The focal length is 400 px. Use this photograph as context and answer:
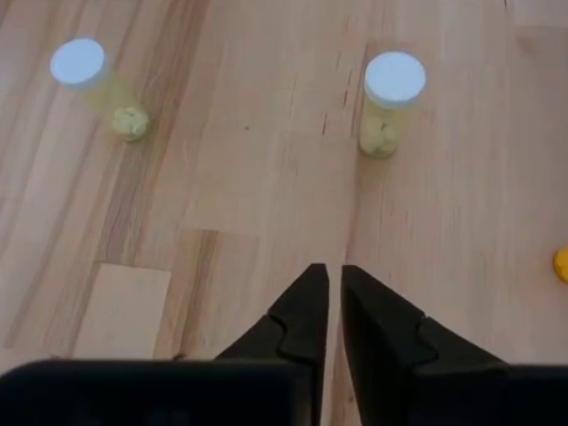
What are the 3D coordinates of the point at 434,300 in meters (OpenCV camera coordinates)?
(0.079, 0.045, 0.204)

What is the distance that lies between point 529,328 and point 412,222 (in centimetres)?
7.9

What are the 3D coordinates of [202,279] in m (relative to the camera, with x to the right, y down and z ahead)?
(-0.044, 0.036, 0.220)

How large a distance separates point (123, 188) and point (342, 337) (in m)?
0.15

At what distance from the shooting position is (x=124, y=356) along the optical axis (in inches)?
8.32

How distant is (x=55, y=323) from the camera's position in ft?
0.72

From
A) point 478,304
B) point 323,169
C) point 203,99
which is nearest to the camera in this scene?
point 478,304

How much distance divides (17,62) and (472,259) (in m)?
0.32

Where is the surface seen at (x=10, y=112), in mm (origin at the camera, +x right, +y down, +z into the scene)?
(-176, -65, 266)

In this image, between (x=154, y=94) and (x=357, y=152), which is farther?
(x=154, y=94)

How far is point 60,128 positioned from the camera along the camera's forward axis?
258mm

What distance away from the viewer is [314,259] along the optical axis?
0.711ft

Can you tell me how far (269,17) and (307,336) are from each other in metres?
0.25

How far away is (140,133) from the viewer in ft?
0.81

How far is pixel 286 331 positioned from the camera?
0.224ft

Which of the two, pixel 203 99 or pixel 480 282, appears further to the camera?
pixel 203 99

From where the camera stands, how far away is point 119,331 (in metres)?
0.22

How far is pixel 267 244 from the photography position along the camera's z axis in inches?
8.73

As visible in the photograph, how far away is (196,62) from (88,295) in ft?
0.51

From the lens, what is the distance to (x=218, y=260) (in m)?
0.22

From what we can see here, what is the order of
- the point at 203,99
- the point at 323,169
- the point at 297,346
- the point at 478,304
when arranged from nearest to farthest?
1. the point at 297,346
2. the point at 478,304
3. the point at 323,169
4. the point at 203,99

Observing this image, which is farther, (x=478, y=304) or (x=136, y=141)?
(x=136, y=141)

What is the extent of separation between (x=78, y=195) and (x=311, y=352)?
22.2cm
